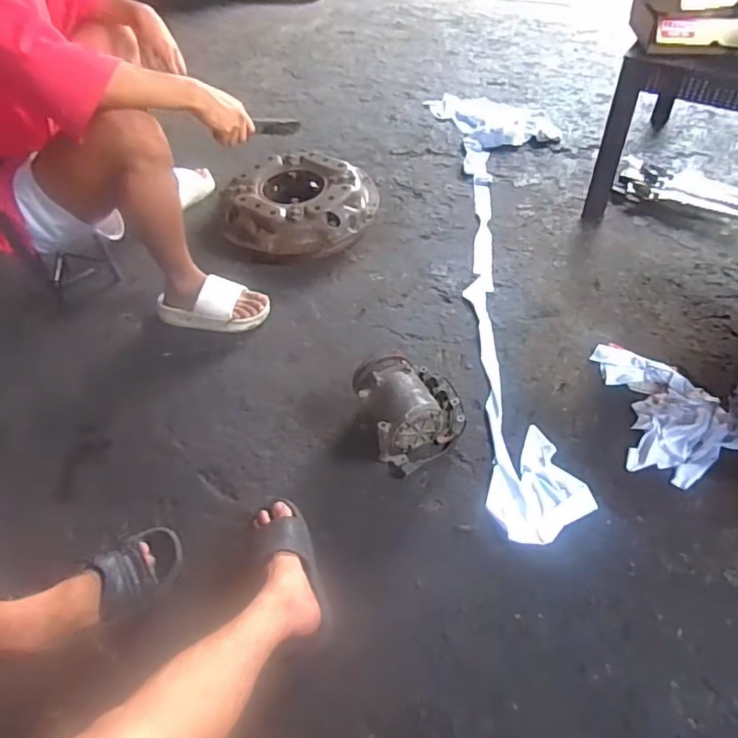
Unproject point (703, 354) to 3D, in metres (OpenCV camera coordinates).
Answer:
(0.776, -0.031, 1.239)

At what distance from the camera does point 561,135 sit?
6.456 feet

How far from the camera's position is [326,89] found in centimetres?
234.7

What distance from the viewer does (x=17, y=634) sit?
78.7 centimetres

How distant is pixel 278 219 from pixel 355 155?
592mm

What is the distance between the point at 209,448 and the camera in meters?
1.150

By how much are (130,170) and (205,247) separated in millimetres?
543

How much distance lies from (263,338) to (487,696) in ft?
2.972

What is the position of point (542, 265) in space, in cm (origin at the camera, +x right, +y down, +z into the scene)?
(47.7, -27.8, 150.9)

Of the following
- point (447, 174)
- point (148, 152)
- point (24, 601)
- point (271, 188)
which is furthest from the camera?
point (447, 174)

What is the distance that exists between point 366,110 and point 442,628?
1908 millimetres

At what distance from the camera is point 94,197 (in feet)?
4.090

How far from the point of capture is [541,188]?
1.761 m

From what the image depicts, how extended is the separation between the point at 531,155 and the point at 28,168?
1443mm

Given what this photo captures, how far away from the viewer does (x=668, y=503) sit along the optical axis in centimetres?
98.3

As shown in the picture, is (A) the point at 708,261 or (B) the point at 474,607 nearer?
(B) the point at 474,607

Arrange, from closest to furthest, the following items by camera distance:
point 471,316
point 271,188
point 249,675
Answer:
point 249,675 → point 471,316 → point 271,188

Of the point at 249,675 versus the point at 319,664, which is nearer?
the point at 249,675

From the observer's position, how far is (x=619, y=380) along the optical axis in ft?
3.922

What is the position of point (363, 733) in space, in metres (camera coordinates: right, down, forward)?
(-0.007, 0.527, 0.768)

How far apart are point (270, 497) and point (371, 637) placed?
33.3 centimetres

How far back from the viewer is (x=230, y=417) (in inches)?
47.60
